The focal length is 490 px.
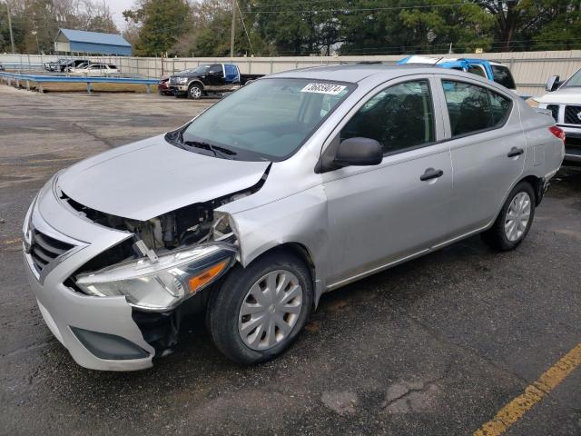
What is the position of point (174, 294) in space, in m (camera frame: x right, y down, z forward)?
(-0.56, 0.37, 2.39)

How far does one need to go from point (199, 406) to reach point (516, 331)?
87.7 inches

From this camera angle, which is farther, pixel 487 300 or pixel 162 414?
pixel 487 300

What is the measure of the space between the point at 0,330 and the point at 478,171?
3.66 metres

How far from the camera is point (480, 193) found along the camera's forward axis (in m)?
4.04

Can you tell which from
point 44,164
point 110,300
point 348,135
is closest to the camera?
point 110,300

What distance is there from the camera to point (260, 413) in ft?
8.36

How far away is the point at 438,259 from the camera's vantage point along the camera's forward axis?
4641mm

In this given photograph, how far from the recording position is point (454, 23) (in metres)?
41.3

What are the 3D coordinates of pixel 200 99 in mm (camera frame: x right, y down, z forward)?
(-4519, -5927, 24578)

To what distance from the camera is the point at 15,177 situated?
286 inches

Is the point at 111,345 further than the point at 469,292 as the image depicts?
No

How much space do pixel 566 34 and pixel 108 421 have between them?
4121 centimetres

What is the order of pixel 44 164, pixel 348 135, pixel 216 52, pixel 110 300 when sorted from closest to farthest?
1. pixel 110 300
2. pixel 348 135
3. pixel 44 164
4. pixel 216 52

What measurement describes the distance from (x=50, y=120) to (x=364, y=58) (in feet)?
74.2

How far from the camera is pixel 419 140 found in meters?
3.63

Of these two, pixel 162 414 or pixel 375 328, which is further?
pixel 375 328

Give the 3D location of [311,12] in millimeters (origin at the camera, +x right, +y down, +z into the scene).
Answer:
(2124, -20471, 48906)

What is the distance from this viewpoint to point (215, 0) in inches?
2763

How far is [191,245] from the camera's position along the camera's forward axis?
101 inches

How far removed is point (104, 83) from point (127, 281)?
30325 millimetres

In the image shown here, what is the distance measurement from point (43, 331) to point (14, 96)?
22.2m

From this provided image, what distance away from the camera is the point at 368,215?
3201 mm
